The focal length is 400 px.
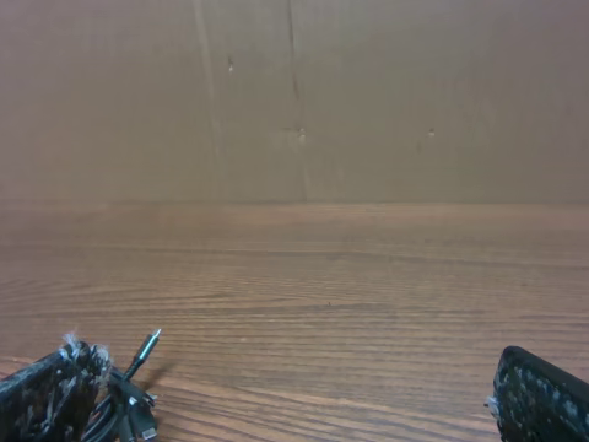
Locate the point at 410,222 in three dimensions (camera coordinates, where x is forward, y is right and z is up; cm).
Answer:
(55.5, 16.3, -0.3)

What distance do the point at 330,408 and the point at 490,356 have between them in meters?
0.140

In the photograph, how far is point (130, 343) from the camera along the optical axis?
0.390m

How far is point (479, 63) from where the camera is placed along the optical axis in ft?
1.684

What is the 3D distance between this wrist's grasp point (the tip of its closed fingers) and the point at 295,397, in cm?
24.0

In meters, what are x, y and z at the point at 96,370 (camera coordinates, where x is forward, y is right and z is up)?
(0.093, -0.046, -0.035)

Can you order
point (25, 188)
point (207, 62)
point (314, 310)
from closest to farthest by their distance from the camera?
point (314, 310), point (207, 62), point (25, 188)

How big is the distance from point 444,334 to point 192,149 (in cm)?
49.4

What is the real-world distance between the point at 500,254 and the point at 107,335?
17.26 inches

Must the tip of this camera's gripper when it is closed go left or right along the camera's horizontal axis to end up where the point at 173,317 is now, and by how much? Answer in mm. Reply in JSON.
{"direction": "left", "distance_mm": 128}

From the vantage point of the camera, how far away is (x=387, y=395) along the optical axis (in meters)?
0.303

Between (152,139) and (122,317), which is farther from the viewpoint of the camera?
(152,139)

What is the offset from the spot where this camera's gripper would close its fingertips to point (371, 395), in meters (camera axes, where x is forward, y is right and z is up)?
(0.210, 0.057, -0.100)

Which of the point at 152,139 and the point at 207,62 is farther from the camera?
the point at 152,139

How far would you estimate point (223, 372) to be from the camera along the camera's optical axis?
342 millimetres

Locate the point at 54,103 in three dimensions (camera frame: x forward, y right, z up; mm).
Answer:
(701, -420, 206)

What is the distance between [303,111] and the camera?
598 millimetres

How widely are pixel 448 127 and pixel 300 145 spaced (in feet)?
0.721

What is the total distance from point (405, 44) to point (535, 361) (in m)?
0.527

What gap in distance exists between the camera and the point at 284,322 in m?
0.393

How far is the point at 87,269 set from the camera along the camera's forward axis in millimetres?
533

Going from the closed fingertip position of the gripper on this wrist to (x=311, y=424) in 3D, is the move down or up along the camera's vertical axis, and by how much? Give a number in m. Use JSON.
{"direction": "down", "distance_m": 0.113}

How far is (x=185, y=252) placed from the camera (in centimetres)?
54.7

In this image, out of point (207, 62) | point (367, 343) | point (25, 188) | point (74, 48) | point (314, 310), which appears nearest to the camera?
point (367, 343)

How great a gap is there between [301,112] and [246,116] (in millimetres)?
89

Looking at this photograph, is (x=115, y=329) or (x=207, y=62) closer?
(x=115, y=329)

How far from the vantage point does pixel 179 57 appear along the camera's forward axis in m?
0.610
